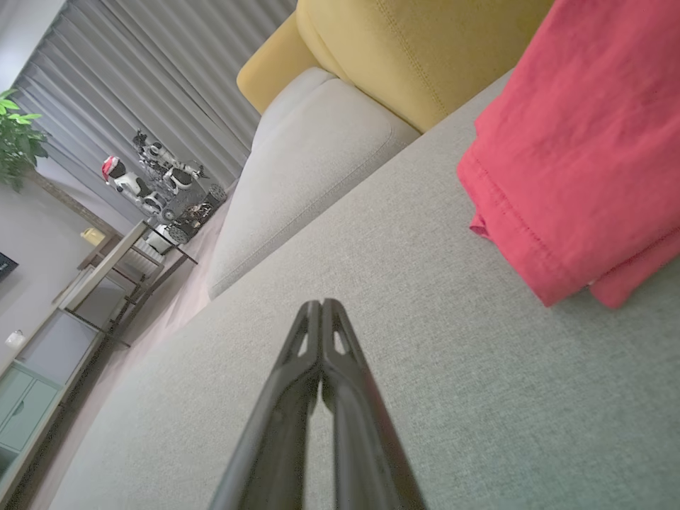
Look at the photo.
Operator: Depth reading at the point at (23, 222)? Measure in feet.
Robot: about 8.7 feet
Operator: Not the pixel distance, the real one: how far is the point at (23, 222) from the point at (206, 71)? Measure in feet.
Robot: about 6.9 feet
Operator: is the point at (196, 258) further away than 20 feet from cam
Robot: no
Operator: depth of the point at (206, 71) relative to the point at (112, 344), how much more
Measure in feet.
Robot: about 2.9 feet
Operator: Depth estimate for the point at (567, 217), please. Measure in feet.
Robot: about 0.6 feet
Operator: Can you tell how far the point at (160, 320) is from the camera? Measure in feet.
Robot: about 6.9 feet
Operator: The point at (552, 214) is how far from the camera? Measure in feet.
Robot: about 0.6 feet
